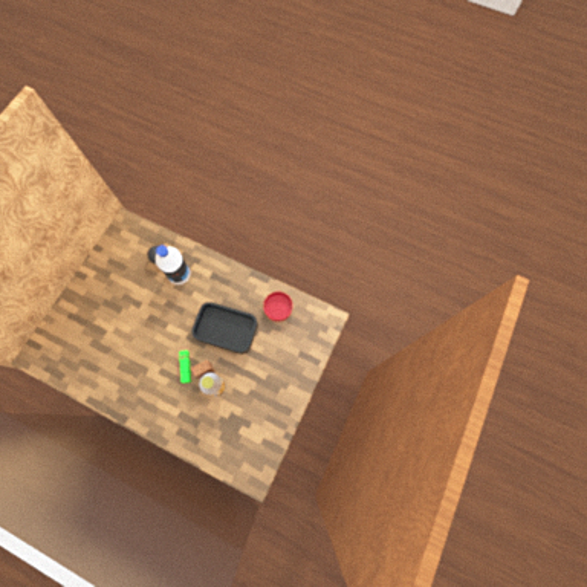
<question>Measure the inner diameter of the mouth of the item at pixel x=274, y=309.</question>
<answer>8.2 cm.</answer>
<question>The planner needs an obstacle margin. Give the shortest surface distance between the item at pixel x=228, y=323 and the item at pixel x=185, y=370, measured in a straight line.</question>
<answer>3.9 cm.</answer>
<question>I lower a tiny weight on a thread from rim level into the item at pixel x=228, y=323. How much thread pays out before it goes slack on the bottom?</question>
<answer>3.1 cm.</answer>
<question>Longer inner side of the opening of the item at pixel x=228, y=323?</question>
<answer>15.7 cm.</answer>
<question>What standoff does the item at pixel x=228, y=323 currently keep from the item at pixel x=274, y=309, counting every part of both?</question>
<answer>3.1 cm.</answer>
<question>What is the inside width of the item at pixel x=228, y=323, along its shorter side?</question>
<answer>9.9 cm.</answer>
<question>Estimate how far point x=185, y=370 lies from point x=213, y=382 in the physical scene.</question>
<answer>14.4 cm.</answer>
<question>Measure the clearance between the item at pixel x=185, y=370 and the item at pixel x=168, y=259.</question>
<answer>21.1 cm.</answer>
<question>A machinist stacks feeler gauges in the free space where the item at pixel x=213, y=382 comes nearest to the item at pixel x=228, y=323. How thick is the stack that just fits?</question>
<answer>7.8 cm.</answer>
